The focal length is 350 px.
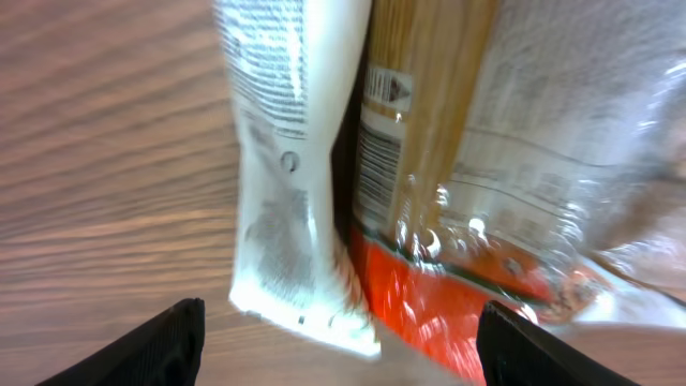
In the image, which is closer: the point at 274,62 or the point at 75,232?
the point at 274,62

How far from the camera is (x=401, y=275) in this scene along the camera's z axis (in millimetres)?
130

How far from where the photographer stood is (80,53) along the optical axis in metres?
0.132

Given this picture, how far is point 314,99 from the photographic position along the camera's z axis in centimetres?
8.4

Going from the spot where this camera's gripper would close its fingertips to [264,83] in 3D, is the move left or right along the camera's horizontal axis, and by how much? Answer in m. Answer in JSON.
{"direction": "left", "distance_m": 0.018}

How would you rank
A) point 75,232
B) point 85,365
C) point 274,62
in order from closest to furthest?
1. point 85,365
2. point 274,62
3. point 75,232

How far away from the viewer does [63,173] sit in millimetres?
161

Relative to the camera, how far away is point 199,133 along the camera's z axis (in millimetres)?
146

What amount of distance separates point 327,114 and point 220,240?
115 millimetres

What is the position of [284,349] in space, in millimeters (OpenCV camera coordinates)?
(-35, 100, 220)

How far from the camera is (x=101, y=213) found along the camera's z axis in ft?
0.565

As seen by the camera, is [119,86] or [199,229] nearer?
[119,86]

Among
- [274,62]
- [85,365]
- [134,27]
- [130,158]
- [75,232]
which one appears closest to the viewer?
[85,365]

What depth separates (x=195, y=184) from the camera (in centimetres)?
16.0

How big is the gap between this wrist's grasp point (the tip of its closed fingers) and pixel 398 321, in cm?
5.3

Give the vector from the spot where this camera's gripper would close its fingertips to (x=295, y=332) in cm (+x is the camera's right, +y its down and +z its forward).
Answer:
(-2.7, 5.1, 11.6)

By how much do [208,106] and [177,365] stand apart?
96 mm

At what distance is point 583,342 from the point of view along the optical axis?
20.0 centimetres

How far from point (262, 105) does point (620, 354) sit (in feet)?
0.812

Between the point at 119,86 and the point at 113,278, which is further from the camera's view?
the point at 113,278

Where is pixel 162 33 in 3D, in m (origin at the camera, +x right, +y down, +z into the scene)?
(-0.065, -0.058, 0.127)

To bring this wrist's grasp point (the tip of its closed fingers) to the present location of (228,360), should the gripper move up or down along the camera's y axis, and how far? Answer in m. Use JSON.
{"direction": "down", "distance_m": 0.078}

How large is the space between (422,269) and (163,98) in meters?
0.122

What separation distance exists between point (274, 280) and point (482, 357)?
0.248ft

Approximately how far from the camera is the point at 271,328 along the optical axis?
210mm

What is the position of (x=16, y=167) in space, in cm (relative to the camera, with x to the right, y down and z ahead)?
(-15.1, -1.1, 16.1)

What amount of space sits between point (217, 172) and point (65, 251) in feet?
0.351
